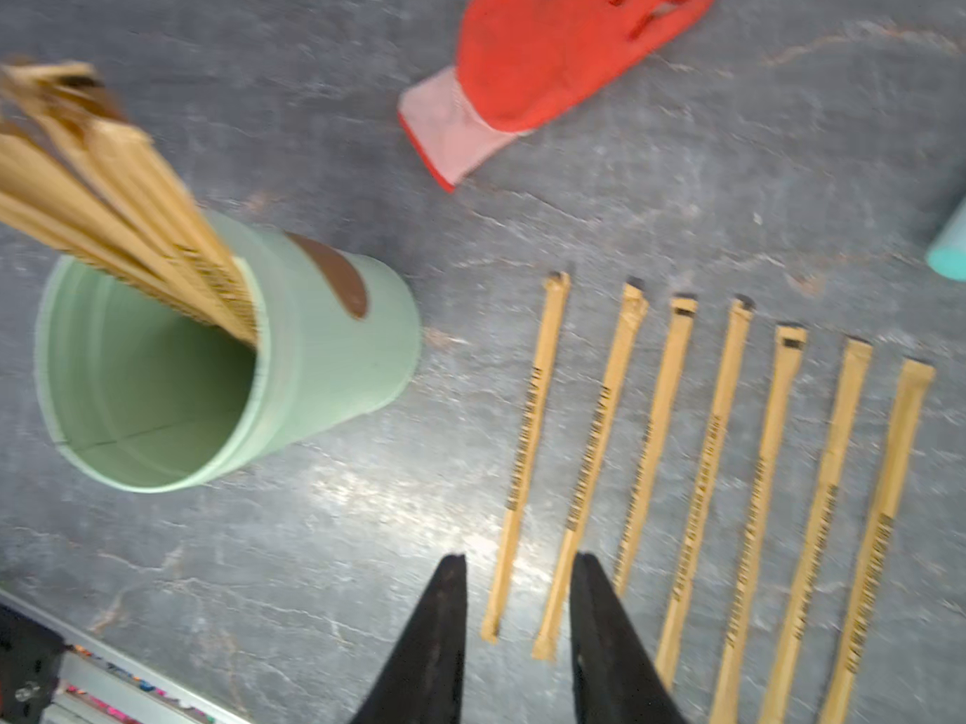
**If paper is unrolled rightward across the image from beyond both, which of the mint-green cup @ <166, 406> or the red glove @ <549, 41> vanishes under it second?
(A) the red glove
(B) the mint-green cup**
(A) the red glove

**Which way, left or right in the image, would the mint-green cup @ <166, 406> be shoved if the red glove @ <549, 41> were pushed straight into it?
(A) right
(B) left**
(B) left

